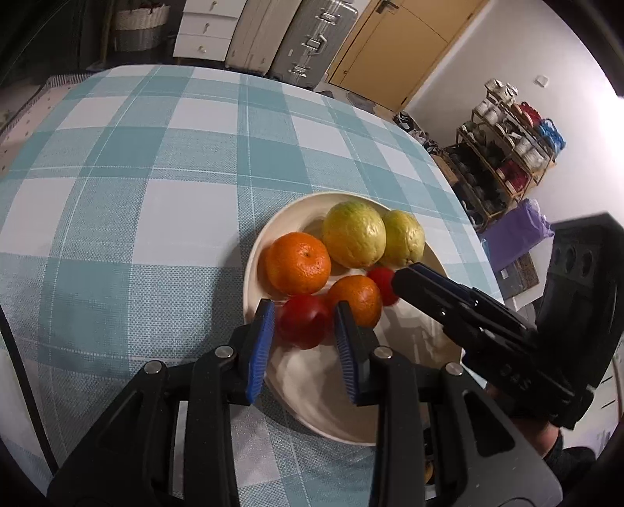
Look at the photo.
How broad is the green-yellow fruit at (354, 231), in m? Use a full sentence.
The green-yellow fruit at (354, 231) is roughly 0.052 m across.
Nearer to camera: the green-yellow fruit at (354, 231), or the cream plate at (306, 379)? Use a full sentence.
Between the cream plate at (306, 379) and the green-yellow fruit at (354, 231), the nearer to the camera turns out to be the cream plate.
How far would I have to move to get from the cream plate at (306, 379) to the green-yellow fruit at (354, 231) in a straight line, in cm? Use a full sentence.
Measured point to point, the cream plate at (306, 379) and the green-yellow fruit at (354, 231) are 11.6 cm apart.
